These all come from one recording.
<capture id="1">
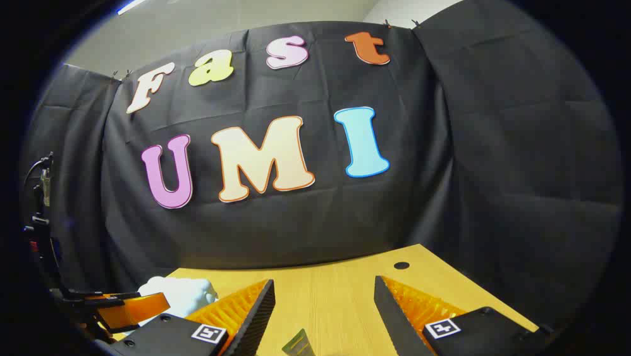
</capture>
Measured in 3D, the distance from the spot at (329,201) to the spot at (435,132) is 55.9 cm.
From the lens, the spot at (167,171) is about 64.8 cm away.
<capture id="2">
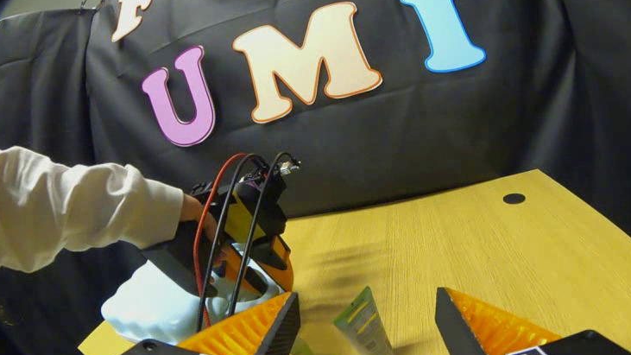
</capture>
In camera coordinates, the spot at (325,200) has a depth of 78.0 cm.
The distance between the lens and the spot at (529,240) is 38.5 cm.
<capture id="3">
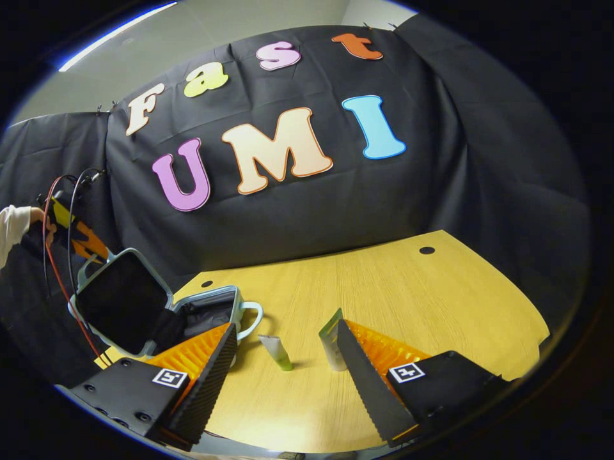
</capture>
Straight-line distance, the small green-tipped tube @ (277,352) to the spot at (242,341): 18.2 cm.
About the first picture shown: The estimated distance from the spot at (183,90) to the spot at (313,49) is 60.4 cm.
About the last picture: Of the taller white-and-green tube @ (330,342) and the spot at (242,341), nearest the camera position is the taller white-and-green tube @ (330,342).
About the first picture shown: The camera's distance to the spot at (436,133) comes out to 73.3 cm.
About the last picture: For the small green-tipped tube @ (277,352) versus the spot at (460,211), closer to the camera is the small green-tipped tube @ (277,352).
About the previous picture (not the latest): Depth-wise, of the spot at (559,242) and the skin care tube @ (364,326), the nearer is the skin care tube @ (364,326).
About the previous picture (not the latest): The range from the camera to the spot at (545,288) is 27.1 cm.
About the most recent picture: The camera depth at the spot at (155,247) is 80.4 cm.
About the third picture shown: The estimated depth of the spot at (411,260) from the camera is 58.7 cm.
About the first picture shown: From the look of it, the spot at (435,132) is 73.4 cm from the camera.
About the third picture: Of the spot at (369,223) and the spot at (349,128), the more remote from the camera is the spot at (369,223).
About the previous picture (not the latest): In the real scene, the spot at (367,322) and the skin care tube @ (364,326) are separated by 0.6 cm, point to point.
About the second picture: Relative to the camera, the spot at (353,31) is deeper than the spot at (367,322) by 37.6 cm.
